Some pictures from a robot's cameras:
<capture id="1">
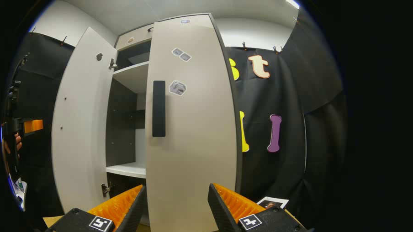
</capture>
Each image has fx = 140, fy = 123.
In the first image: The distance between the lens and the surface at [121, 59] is 52.8 centimeters.
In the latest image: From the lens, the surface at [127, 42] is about 48.9 centimeters away.
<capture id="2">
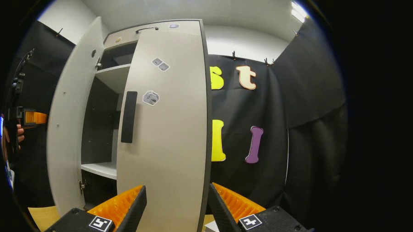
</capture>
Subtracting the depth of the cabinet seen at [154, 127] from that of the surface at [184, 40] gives 10.6 centimeters.
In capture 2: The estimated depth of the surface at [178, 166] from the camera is 31.8 centimeters.
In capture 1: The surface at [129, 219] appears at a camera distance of 6.1 centimeters.
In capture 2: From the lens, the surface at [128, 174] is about 27.7 centimeters away.
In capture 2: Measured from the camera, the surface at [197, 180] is 31.9 centimeters away.
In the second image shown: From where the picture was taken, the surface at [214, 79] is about 92.1 centimeters away.
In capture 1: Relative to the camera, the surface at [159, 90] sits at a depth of 32.1 centimeters.
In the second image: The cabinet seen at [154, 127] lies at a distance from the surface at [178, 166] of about 12.7 centimeters.
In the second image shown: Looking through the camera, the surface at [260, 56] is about 107.0 centimeters away.
